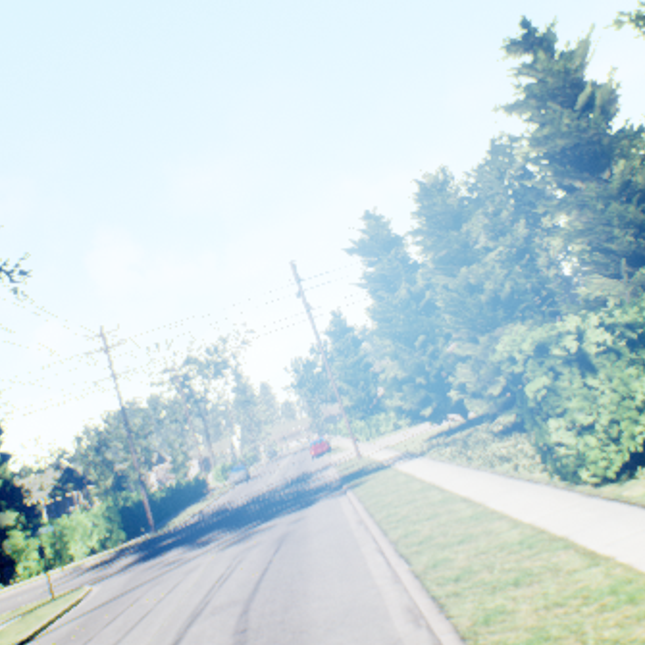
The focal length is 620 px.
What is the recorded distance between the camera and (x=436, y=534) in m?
11.1

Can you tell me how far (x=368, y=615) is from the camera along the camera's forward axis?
8512 millimetres

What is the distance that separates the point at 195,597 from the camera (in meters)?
13.7

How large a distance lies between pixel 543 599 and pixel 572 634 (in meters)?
0.98

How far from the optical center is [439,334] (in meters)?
31.1

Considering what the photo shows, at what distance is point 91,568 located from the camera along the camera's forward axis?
1118 inches

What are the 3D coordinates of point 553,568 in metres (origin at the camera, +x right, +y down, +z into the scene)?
(2.64, 2.78, 7.39)

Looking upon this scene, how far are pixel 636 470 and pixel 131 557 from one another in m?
22.1

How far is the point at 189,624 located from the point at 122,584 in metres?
9.70

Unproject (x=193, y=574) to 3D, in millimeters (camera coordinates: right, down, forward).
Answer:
(-3391, 6526, 16766)

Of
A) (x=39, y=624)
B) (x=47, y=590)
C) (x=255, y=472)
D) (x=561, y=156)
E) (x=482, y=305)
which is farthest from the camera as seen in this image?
(x=255, y=472)

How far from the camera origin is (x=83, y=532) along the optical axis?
34591 mm

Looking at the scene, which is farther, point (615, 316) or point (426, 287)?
point (426, 287)

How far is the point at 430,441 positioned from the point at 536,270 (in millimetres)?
15780

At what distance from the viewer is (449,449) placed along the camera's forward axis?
24659mm

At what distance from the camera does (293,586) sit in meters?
11.6

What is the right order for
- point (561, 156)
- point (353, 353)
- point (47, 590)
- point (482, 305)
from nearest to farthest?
point (561, 156), point (482, 305), point (47, 590), point (353, 353)

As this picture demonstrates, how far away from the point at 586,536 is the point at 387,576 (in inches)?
127

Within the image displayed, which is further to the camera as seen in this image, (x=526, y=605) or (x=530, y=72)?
(x=530, y=72)

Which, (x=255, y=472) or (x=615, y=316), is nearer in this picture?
(x=615, y=316)

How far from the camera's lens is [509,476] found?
552 inches

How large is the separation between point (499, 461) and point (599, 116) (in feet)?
34.0

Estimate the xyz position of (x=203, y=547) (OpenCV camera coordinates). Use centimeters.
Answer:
(-405, 751, 2155)
